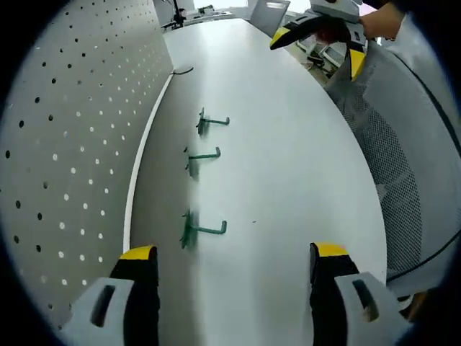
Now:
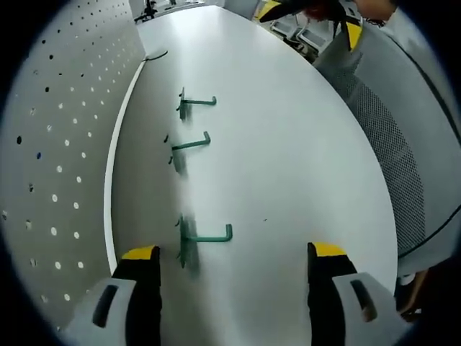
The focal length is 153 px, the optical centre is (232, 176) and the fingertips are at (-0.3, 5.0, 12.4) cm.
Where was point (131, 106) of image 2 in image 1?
[158, 119]
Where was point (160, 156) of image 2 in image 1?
[179, 162]
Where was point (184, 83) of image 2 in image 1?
[204, 102]
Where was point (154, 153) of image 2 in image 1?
[175, 160]
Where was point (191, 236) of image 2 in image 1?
[194, 225]
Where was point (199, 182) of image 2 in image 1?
[207, 185]
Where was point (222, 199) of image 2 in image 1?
[223, 200]
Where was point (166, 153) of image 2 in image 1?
[184, 161]
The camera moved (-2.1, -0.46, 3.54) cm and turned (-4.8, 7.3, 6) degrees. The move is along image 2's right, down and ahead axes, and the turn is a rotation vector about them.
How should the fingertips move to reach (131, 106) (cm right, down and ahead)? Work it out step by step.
In image 1: (158, 119)
Lens distortion: too large to triangulate
Depth: about 17.8 cm
Right of the camera: about -15.4 cm
Down from the camera: about -10.7 cm
Offset = (right, down, depth) - fingertips = (-15.4, -10.7, 17.8) - (-0.3, 5.0, 12.4) = (-15.1, -15.7, 5.4) cm
Between the fingers? no
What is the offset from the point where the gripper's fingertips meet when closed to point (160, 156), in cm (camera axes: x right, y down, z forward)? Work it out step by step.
In image 1: (179, 162)
Lens distortion: small
Corrected for the turn = (179, 162) rotated by (4.8, -7.3, -6) degrees = (153, 155)
Parallax in x = 153 - 160 = -7 px, too small to triangulate
Depth: about 14.7 cm
Right of the camera: about -7.6 cm
Down from the camera: about -2.1 cm
Offset = (right, down, depth) - fingertips = (-7.6, -2.1, 14.7) - (-0.3, 5.0, 12.4) = (-7.3, -7.1, 2.3) cm
Between the fingers? no
